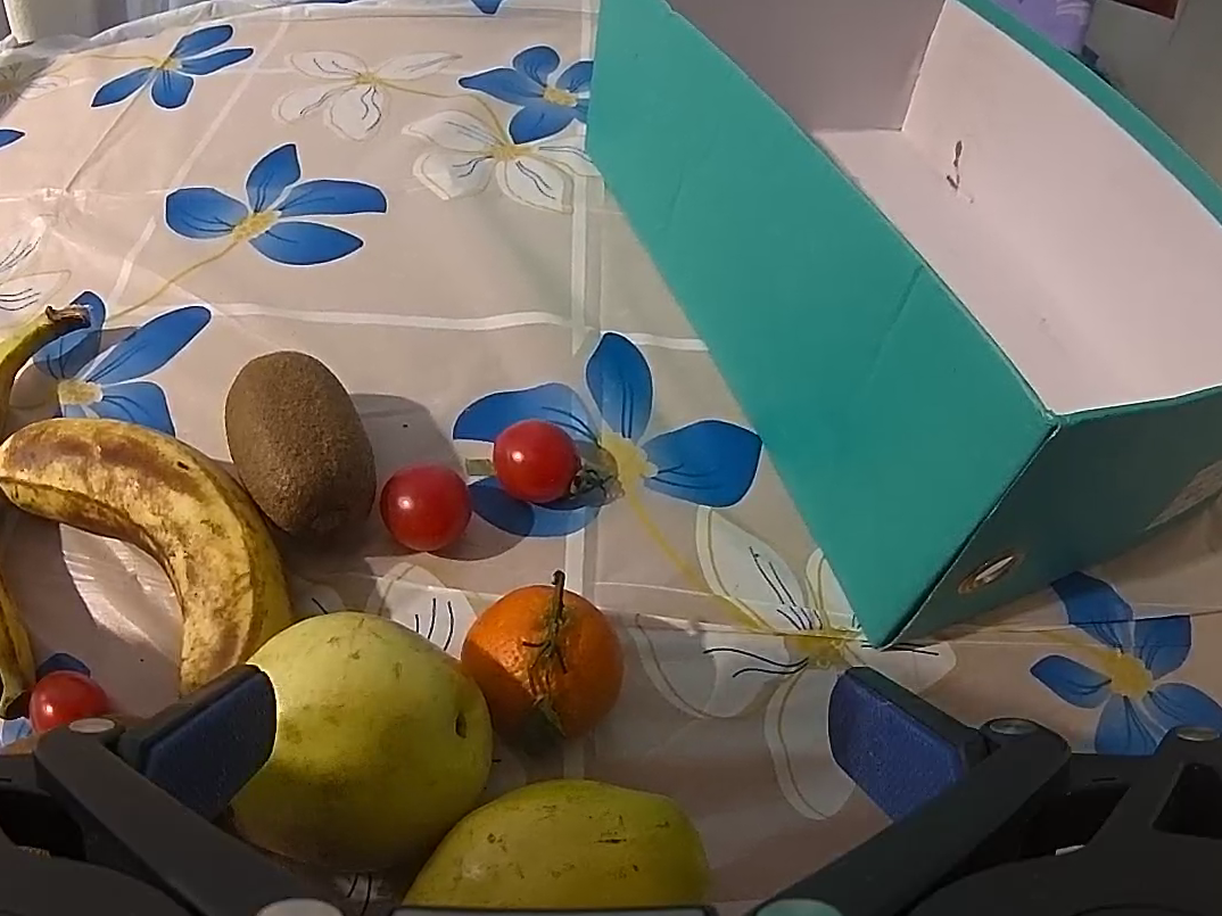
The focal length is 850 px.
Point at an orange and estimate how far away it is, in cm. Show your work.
Pixel: (542, 651)
Endpoints: (509, 592), (583, 734)
Span in pixels = √((583 - 509)² + (734 - 592)²) = 160 px
Real span ≈ 4.1 cm
Depth = focal length · real span / span in pixels = 850 · 4.1 / 160 = 21.8 cm
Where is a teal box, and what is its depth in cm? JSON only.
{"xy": [940, 359], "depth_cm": 19.4}
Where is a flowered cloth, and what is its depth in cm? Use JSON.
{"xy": [353, 179], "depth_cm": 38.2}
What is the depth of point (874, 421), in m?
0.228
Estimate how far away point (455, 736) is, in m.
0.185
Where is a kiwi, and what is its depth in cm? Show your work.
Pixel: (302, 451)
Endpoints: (237, 475), (359, 414)
Span in pixels = √((359 - 237)² + (475 - 414)²) = 136 px
Real span ≈ 4.2 cm
Depth = focal length · real span / span in pixels = 850 · 4.2 / 136 = 26.2 cm
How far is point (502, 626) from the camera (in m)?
0.213
